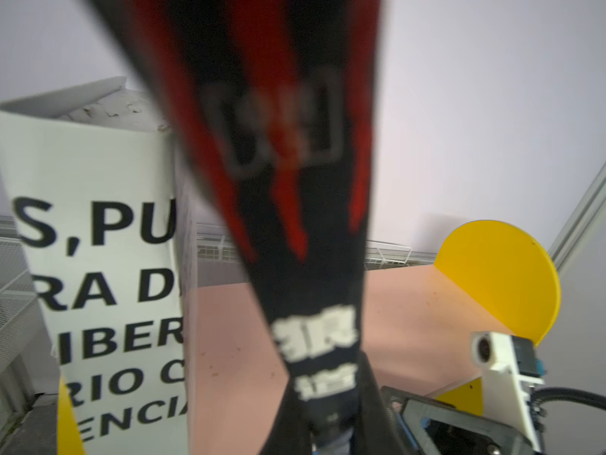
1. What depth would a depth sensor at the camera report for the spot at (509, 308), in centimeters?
Approx. 37.7 centimeters
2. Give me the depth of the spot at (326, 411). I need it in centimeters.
Approx. 6.1 centimeters
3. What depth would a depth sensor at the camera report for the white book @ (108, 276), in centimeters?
Approx. 9.3 centimeters
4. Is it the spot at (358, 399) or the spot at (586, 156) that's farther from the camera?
The spot at (586, 156)
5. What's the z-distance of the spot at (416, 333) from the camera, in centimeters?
Approx. 33.7 centimeters
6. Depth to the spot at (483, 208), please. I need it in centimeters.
Approx. 53.6 centimeters
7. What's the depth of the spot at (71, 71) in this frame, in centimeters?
Approx. 36.5 centimeters
